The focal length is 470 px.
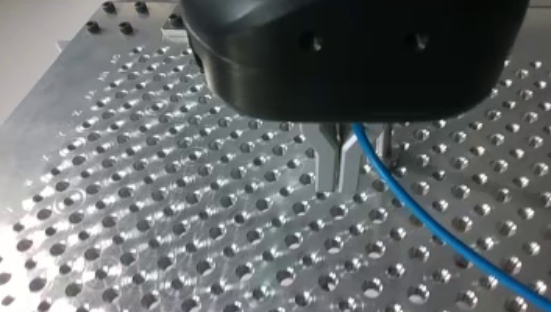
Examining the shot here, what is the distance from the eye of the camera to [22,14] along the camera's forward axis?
5.986 ft

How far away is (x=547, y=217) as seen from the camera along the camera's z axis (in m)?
0.224

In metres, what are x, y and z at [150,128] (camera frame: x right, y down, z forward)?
(-0.079, -0.017, 0.307)

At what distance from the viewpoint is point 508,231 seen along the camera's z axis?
222mm

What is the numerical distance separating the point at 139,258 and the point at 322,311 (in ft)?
0.317

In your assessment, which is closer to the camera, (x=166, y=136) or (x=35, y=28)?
(x=166, y=136)

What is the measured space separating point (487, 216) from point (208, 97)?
0.617 feet

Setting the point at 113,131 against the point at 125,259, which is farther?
the point at 113,131

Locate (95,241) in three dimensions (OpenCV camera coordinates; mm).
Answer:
(-94, 45, 254)

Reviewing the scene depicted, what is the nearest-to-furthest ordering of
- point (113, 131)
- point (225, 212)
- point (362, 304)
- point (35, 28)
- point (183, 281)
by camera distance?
point (362, 304), point (183, 281), point (225, 212), point (113, 131), point (35, 28)

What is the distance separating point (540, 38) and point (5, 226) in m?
0.352

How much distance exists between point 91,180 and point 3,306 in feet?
0.261

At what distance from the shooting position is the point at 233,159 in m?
0.278

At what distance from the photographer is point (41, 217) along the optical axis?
269mm

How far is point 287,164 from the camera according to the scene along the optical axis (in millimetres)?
271

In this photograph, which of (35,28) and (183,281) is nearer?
(183,281)

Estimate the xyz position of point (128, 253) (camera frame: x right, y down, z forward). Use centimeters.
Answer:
(-7.4, 5.0, 24.6)

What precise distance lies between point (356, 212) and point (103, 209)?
138mm

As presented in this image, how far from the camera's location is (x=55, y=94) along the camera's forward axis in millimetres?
344

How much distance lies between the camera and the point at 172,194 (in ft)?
0.878

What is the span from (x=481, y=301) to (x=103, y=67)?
11.61 inches

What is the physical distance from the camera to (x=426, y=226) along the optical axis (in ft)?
0.754

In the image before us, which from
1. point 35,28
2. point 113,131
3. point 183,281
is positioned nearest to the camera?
point 183,281
